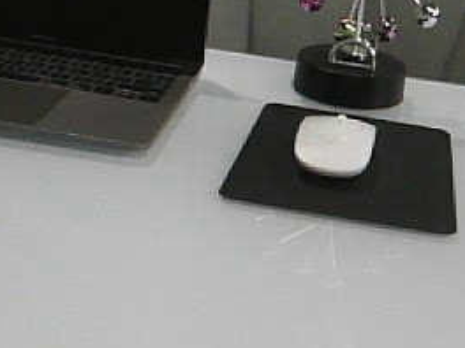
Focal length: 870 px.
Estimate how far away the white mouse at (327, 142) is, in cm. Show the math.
Actual size ≈ 5.8 cm
Edges: (296, 135), (371, 154)
Apparent size = sqrt((371 - 296)^2 + (154 - 135)^2) = 77 px
Distance from the camera = focal length * actual size / apparent size = 870 * 5.8 / 77 = 65.5 cm
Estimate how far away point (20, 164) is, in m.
0.597
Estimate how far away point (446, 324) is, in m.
0.483
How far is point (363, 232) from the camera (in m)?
0.569
